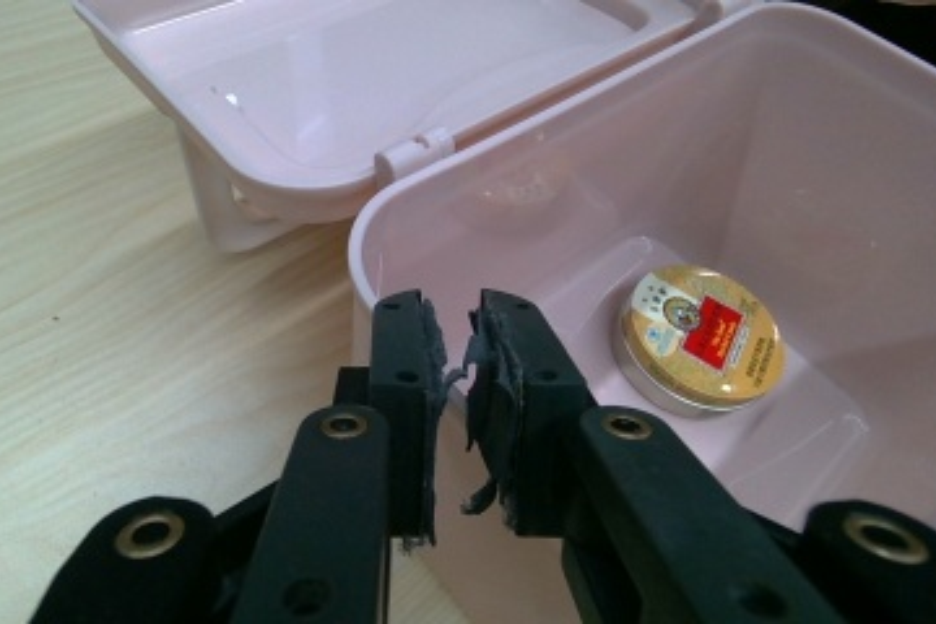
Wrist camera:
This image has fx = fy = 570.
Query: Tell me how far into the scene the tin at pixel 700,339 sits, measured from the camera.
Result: approximately 244 millimeters
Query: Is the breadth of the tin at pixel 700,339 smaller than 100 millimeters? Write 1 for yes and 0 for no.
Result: 1
